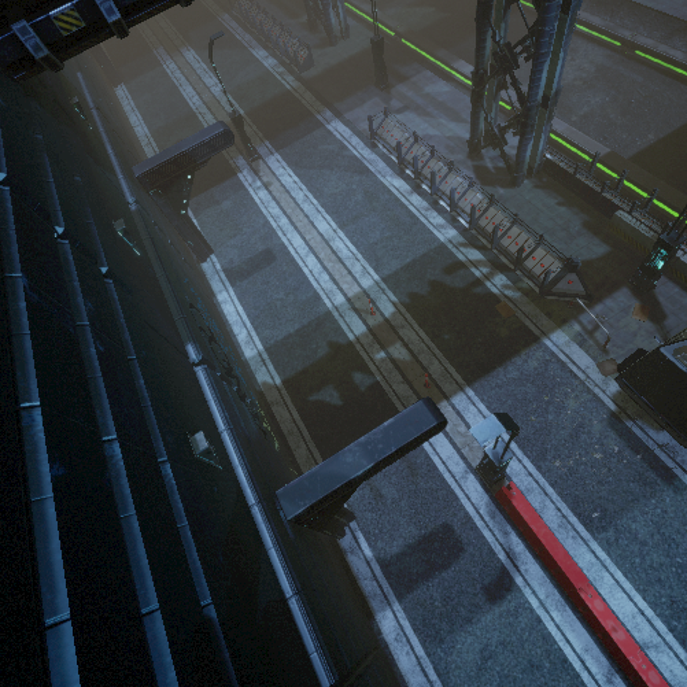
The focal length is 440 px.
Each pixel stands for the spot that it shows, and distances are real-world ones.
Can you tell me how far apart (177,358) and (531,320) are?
11.3 metres

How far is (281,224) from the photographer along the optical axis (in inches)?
732

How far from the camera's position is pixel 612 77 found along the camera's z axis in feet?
66.7

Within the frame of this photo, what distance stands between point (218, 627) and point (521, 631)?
981cm

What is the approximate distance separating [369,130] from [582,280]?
11.4 meters

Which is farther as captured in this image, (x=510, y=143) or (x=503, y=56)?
(x=510, y=143)

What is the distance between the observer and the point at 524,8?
23946 millimetres

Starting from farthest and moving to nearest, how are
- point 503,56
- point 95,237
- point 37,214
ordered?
point 503,56 → point 95,237 → point 37,214

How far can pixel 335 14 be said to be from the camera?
25.8 m

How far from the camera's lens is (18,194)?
505 cm

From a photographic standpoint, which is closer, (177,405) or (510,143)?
(177,405)

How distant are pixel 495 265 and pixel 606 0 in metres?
18.0

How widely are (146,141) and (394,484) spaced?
22.3m

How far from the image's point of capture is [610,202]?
49.9 ft

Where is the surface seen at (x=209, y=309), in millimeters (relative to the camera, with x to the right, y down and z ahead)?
(-4238, -1112, 13590)

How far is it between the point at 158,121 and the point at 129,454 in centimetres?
2580

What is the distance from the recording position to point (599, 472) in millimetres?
12323

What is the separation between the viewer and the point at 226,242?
18732 mm

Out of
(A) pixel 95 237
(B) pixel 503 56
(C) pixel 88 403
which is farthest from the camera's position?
(B) pixel 503 56

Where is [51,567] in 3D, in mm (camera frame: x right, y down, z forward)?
(-1771, 1340, 2713)

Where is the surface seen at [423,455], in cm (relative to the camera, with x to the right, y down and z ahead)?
(232, 326, 1334)

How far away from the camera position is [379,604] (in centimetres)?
1195

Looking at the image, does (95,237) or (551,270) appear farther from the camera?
(551,270)
